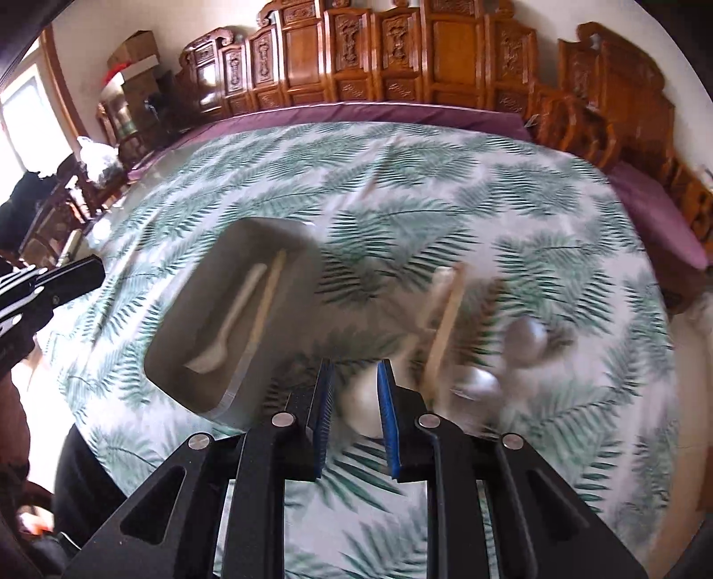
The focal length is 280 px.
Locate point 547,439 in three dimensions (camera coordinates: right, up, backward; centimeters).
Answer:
(16.6, -12.0, -17.2)

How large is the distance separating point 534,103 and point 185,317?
1.276 meters

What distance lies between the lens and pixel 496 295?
258 mm

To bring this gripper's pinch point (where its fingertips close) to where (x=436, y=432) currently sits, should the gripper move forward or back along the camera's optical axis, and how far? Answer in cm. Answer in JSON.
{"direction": "back", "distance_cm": 5.4}

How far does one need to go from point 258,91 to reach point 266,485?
65.31 inches

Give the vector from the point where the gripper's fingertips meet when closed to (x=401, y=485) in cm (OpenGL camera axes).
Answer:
(3.5, -10.7, -4.6)

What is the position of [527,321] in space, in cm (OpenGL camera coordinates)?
(15.9, -2.0, -21.7)

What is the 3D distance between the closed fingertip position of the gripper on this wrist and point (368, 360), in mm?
112

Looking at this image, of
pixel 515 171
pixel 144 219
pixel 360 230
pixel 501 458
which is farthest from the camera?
pixel 144 219

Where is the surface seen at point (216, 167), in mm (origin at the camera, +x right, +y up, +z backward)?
(-325, 313, -531)

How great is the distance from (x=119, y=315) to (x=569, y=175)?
2.772ft

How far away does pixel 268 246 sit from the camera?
1.056 ft

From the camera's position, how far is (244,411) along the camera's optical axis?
0.651 ft

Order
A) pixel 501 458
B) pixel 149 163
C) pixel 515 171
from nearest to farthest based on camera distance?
pixel 501 458, pixel 515 171, pixel 149 163

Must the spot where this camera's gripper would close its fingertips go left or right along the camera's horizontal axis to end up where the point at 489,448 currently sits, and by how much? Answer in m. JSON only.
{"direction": "right", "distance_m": 0.041}

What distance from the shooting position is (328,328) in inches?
10.31

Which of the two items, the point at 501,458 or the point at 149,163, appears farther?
the point at 149,163

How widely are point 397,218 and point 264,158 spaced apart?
356mm

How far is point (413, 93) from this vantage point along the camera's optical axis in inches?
36.32

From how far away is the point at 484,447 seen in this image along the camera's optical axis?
0.071 m

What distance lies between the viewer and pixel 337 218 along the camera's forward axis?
35.1cm

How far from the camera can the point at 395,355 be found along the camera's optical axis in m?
0.238

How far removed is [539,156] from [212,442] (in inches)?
25.45

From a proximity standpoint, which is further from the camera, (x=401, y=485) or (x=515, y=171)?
(x=515, y=171)

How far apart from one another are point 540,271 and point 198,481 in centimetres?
34.4

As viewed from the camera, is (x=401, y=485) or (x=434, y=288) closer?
(x=401, y=485)

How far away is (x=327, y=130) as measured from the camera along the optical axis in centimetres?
54.3
